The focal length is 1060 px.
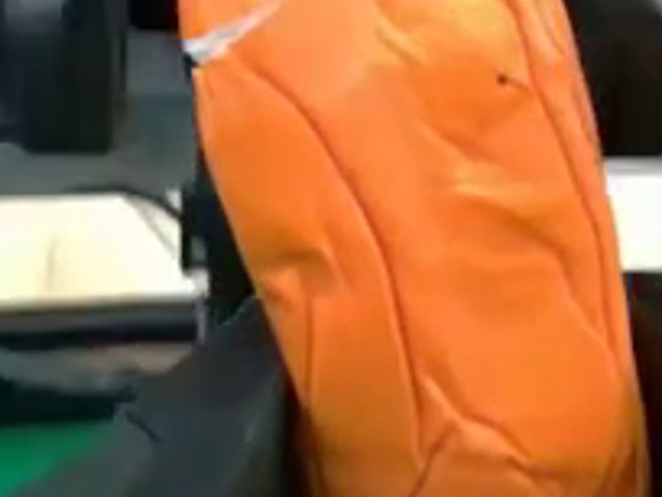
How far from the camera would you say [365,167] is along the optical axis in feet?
0.278

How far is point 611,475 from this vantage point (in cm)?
8.7

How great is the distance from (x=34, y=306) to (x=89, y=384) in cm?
7.3

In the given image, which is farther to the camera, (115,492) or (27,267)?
(27,267)

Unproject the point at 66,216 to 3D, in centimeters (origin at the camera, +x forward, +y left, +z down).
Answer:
(68.0, 17.0, -2.2)

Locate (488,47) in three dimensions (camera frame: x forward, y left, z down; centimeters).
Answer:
(8.4, -1.3, -1.6)

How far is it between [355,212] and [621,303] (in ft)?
0.079

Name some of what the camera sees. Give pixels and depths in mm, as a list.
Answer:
- carrot (413, 225): 85 mm

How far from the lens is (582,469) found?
0.284 ft

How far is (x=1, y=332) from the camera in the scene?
58.8 centimetres

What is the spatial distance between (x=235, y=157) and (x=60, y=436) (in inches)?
19.81

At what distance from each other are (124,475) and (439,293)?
0.029 metres

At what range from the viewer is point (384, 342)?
0.282 feet

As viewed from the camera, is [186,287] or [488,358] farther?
[186,287]

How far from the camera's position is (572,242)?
8.6 centimetres

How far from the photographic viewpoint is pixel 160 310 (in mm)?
614

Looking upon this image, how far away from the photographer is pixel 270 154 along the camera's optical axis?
8.6 cm
